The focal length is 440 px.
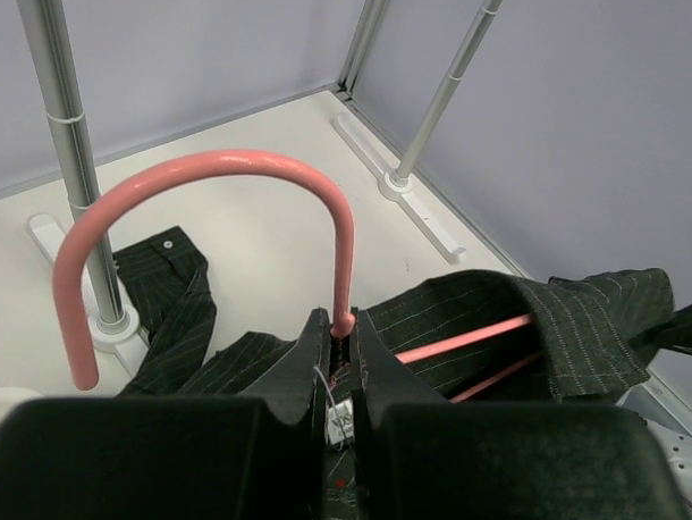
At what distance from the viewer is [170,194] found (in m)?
0.68

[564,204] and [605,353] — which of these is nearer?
[605,353]

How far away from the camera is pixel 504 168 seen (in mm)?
823

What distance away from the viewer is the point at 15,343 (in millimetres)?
512

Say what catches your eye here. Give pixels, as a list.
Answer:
- pink wire hanger [229, 160]

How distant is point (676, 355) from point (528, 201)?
0.37 metres

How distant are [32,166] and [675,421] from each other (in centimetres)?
75.9

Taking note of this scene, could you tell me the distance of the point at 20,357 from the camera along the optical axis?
0.51m

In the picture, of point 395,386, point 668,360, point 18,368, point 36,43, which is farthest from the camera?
point 668,360

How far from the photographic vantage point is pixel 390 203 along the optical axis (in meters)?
0.81

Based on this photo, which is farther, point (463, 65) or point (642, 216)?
point (642, 216)

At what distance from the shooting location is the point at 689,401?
2.509ft

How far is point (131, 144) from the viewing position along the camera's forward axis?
2.329ft

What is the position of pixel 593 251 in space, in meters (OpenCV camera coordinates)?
(0.436, -0.015, 0.768)

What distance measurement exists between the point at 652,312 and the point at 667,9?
497mm

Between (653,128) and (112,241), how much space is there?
78.0 cm

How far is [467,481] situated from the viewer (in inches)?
1.39

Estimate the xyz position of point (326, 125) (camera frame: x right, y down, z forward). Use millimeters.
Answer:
(-39, -265, 872)
